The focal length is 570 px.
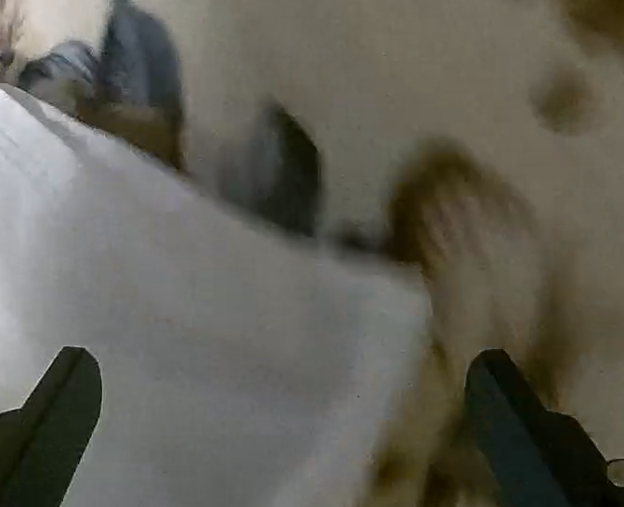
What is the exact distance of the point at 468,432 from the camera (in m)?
0.140

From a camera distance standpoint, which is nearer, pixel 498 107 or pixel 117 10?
pixel 498 107

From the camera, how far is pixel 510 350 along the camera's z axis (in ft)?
0.428

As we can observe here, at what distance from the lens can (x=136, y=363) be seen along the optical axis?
155 millimetres

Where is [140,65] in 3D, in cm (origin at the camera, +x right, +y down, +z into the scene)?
(-5.4, -5.9, 16.7)

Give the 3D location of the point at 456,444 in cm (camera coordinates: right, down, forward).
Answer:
(3.8, 5.1, 14.2)

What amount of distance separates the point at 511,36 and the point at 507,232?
0.147 ft

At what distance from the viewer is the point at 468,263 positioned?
0.132m

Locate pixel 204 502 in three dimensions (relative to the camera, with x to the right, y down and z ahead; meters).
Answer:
(-0.030, 0.073, 0.152)

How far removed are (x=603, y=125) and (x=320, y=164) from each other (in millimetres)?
71

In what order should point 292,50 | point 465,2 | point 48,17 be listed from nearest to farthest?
point 465,2 → point 292,50 → point 48,17

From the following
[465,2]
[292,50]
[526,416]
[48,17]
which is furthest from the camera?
[48,17]

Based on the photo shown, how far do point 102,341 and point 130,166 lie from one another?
0.052 metres

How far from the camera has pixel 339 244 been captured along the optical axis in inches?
5.79

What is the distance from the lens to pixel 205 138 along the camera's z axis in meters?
0.160

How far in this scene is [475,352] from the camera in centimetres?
13.5

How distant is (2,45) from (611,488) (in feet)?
0.803

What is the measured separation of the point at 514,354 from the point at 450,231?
34 mm

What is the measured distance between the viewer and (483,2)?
0.118m

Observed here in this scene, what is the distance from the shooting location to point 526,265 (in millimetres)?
125

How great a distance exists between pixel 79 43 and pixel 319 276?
4.78 inches

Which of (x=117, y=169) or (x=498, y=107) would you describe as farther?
(x=117, y=169)

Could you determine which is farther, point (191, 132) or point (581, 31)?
point (191, 132)
